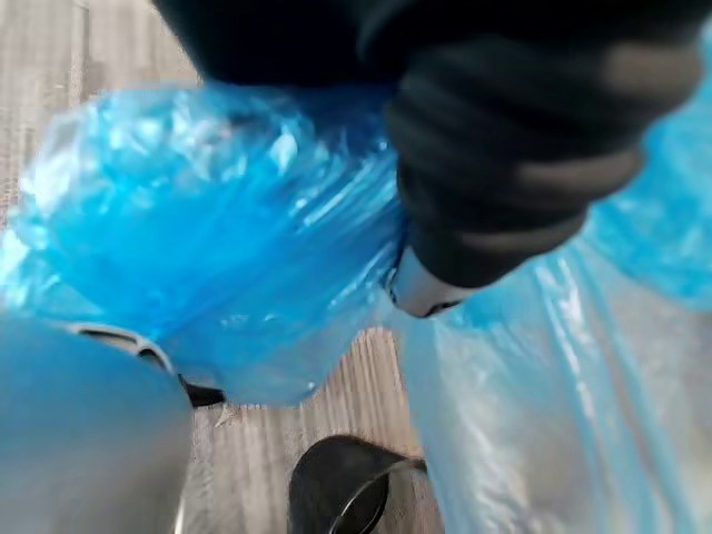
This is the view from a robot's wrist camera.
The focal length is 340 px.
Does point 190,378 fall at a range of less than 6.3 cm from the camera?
no

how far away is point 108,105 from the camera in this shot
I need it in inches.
Roughly 3.0 in.

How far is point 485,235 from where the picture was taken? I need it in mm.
I'd say 60 mm.

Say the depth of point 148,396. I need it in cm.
I'd say 7.8 cm.

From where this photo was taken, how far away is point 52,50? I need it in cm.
The depth is 53.7 cm.

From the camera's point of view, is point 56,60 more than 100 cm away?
no

